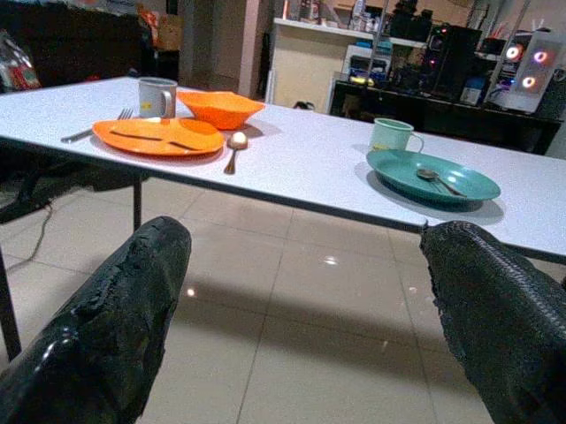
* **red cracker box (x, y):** Not found
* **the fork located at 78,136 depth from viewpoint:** 56.8 cm
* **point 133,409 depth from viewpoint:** 6.8 cm
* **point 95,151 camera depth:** 52.7 cm
